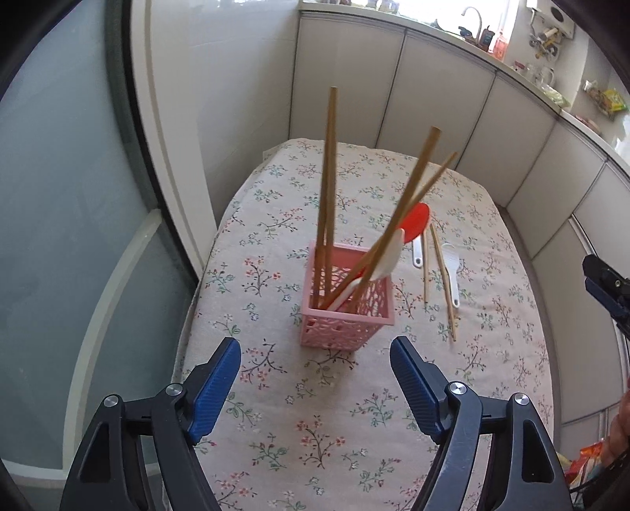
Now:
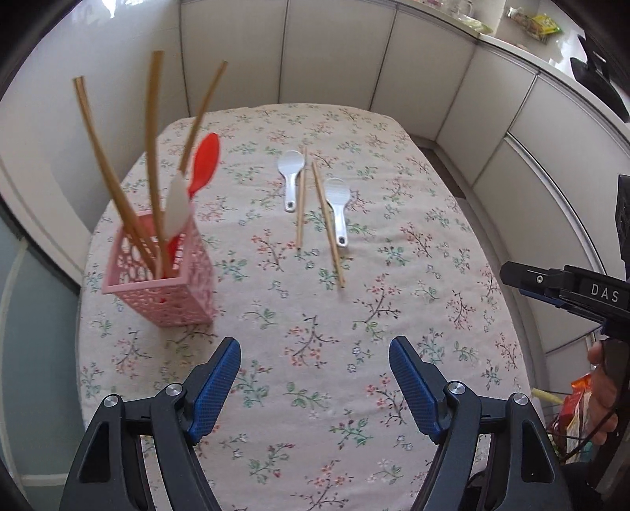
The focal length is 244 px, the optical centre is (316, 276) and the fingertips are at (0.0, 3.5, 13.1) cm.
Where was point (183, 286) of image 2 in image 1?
[380, 325]
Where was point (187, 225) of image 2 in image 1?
[390, 272]
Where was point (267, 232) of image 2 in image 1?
[401, 281]
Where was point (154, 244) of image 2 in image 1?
[342, 276]
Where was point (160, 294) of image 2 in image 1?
[347, 324]
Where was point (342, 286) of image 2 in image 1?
[454, 340]
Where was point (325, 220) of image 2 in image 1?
[443, 282]
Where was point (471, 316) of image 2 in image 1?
[527, 378]
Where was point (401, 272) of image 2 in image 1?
[490, 335]
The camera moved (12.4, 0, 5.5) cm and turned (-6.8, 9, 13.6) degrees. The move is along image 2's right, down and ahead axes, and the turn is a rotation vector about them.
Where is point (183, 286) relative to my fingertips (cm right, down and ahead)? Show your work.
In image 1: (380, 325)
Lens distortion: too large to triangulate
Estimated depth ~ 15.3 cm
Right of the camera ~ -9.4 cm
Down from the camera ~ 0.7 cm
From the fingertips = (right, down, depth) - fingertips = (-9.4, 0.7, 15.3) - (0.0, 3.5, 13.1) = (-9.4, -2.8, 2.2) cm
Is that point where the fingertips would close? no
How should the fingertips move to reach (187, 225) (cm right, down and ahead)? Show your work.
In image 1: (390, 272)
Lens distortion: too large to triangulate
Estimated depth ~ 16.4 cm
Right of the camera ~ -9.8 cm
Down from the camera ~ -3.9 cm
From the fingertips = (right, down, depth) - fingertips = (-9.8, -3.9, 16.4) - (0.0, 3.5, 13.1) = (-9.8, -7.4, 3.3) cm
Is that point where the fingertips would close? no
